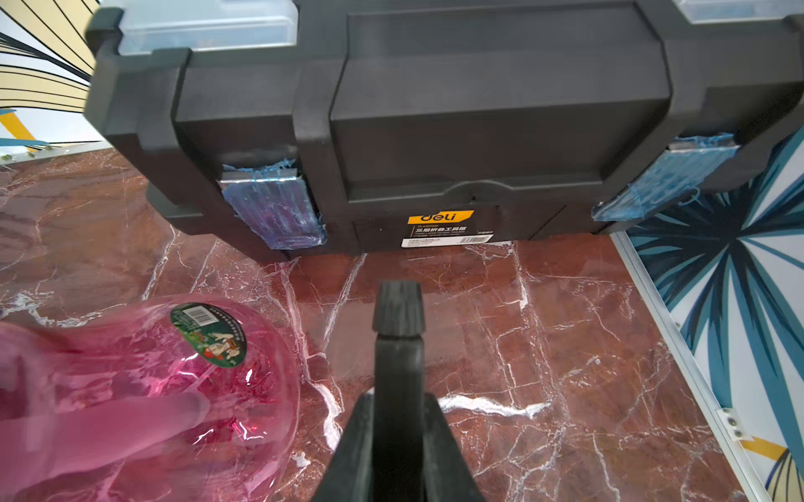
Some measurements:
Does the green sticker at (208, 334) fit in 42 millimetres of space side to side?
yep
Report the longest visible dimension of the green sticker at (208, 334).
It's 4.7 centimetres long.
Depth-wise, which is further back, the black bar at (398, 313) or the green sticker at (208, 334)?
The green sticker is further.
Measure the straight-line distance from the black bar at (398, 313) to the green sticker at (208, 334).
Close to 12.6 centimetres.
